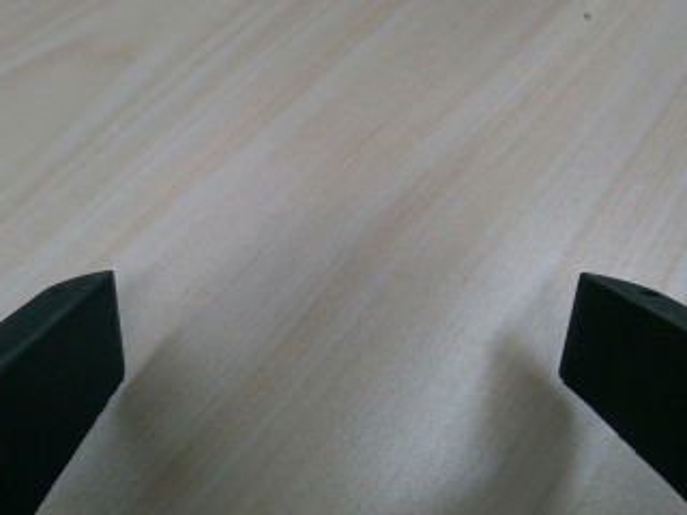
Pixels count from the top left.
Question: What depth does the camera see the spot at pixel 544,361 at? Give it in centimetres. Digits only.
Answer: 11

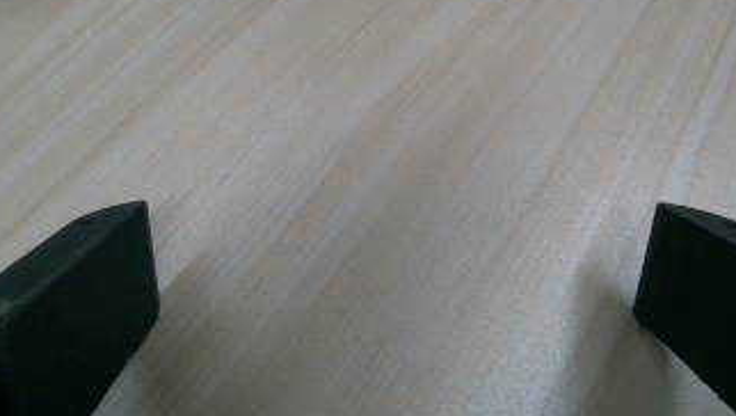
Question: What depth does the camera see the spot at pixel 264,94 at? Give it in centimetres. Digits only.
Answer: 12

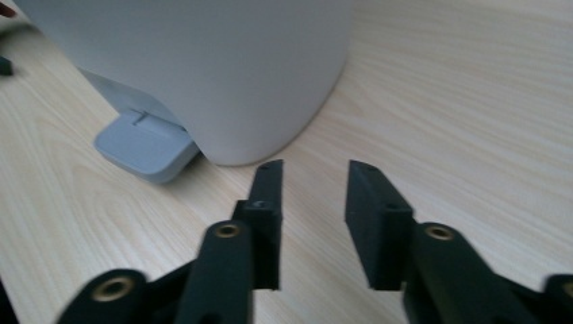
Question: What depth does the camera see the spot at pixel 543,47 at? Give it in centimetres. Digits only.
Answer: 23

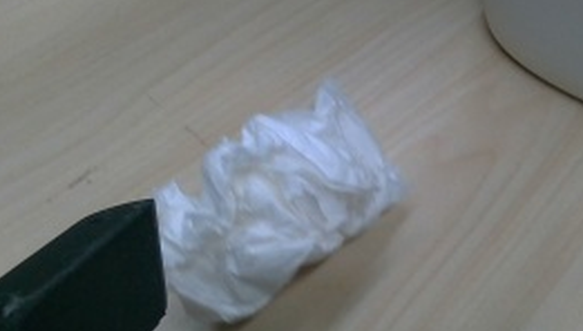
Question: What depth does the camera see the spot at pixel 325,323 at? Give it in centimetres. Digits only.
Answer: 16

